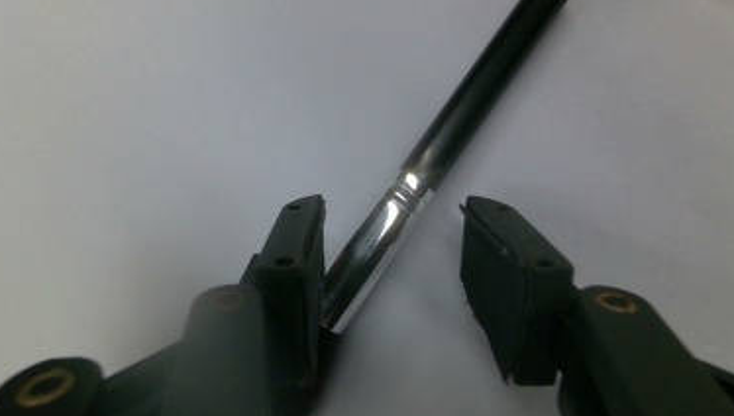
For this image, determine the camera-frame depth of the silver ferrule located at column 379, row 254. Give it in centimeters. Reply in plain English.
The silver ferrule located at column 379, row 254 sits 11.5cm from the camera.
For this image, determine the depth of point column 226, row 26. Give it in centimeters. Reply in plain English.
Point column 226, row 26 sits 14.9cm from the camera.
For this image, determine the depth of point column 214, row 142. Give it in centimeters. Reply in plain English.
Point column 214, row 142 sits 14.1cm from the camera.
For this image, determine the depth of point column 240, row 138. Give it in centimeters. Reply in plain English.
Point column 240, row 138 sits 13.9cm from the camera.
